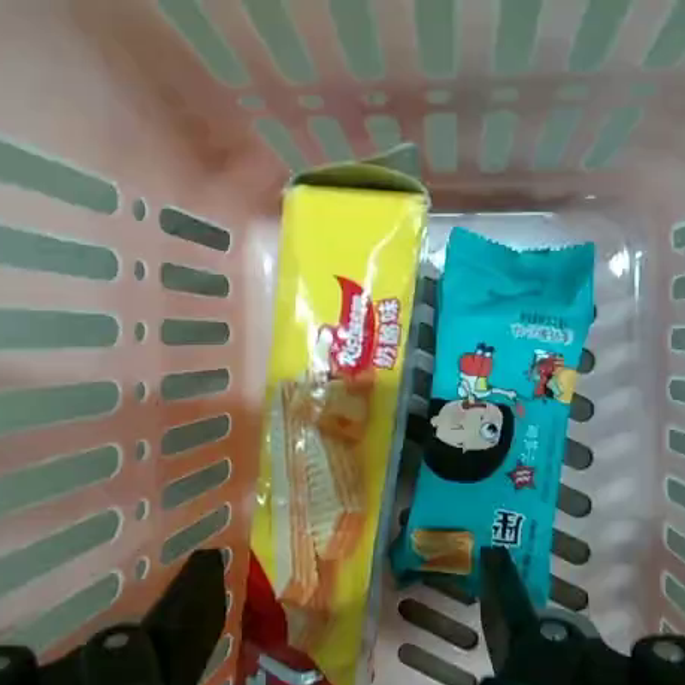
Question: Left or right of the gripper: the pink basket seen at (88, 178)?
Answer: left

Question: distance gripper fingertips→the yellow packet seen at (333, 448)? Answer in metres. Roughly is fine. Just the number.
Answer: 0.04

